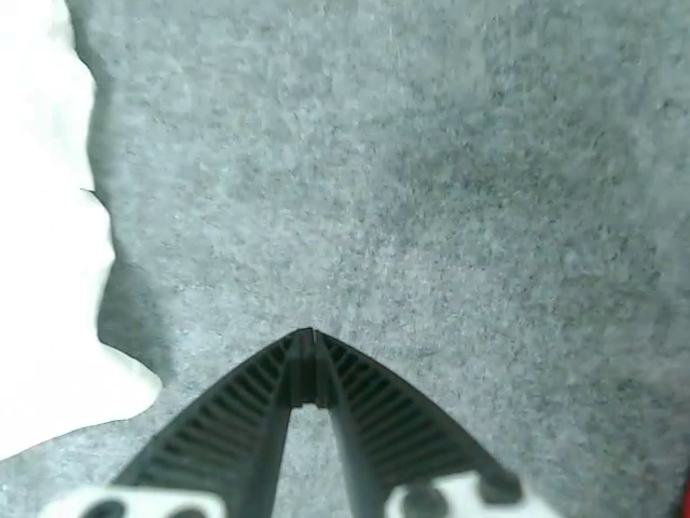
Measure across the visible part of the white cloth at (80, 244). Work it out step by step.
Real span ≈ 16.4 cm
Edge pixels: (80, 59), (80, 427)
Span in pixels = 427 - 59 = 368 px
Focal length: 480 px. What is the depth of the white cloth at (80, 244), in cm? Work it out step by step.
Depth = focal length * real span / span in pixels = 480 * 16.4 / 368 = 21.4 cm
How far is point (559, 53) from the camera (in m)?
0.205
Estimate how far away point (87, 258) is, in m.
0.214
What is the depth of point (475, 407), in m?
0.229
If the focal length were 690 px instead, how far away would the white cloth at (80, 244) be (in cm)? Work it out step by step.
Depth = focal length * real span / span in pixels = 690 * 16.4 / 368 = 30.7 cm
